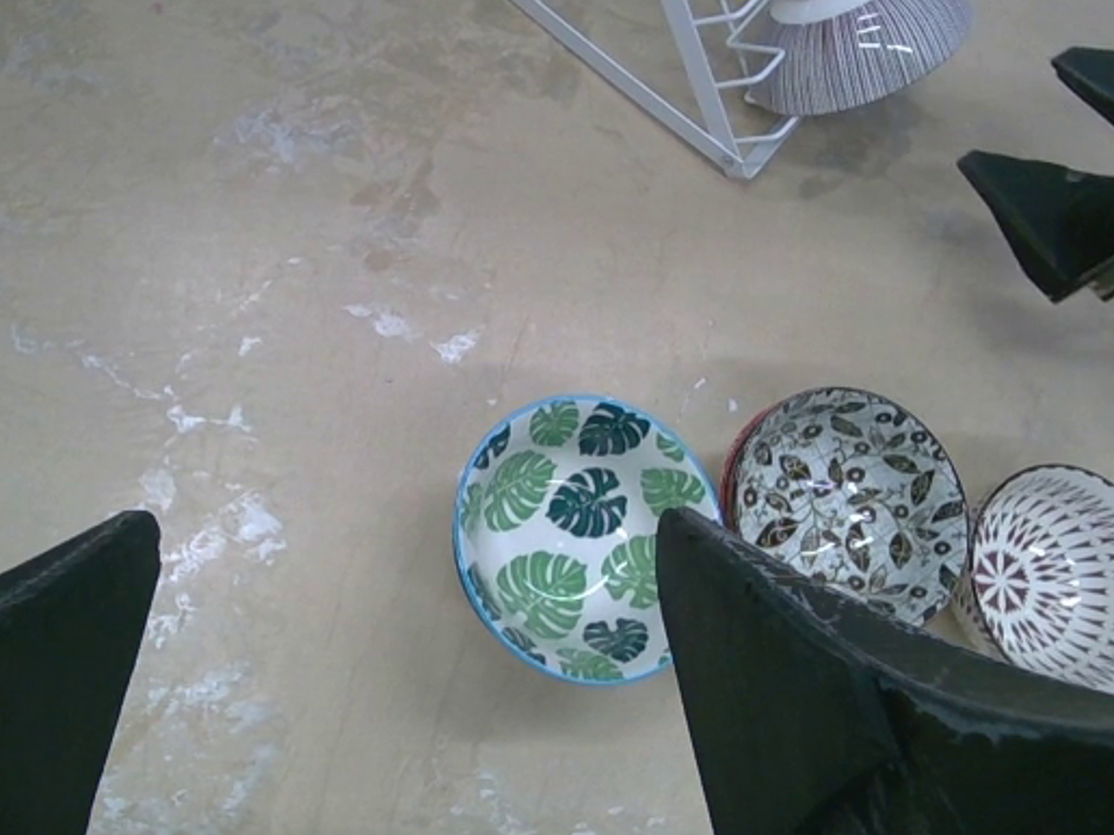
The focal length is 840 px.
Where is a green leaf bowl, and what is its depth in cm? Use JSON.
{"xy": [567, 485], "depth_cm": 40.8}
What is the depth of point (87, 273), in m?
0.42
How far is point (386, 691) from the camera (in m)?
0.40
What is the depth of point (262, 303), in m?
0.44
